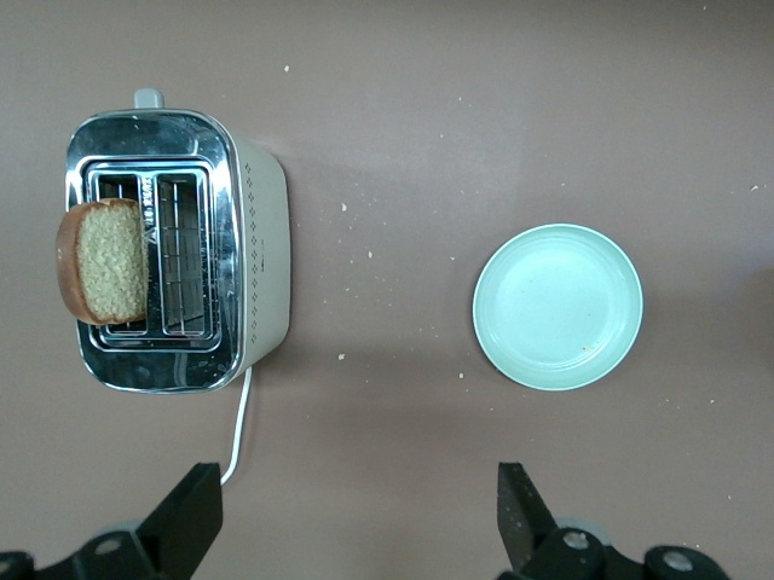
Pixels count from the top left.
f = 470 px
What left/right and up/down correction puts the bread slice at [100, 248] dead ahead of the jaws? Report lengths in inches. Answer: Left by 8.9 inches / up by 3.2 inches
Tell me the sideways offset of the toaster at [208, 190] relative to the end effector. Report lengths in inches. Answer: Left by 5.6 inches
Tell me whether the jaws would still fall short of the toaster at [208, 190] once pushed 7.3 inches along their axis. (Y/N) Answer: Y
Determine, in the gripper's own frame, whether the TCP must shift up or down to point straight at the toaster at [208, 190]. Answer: Up
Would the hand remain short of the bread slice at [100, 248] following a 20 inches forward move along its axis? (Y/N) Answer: N
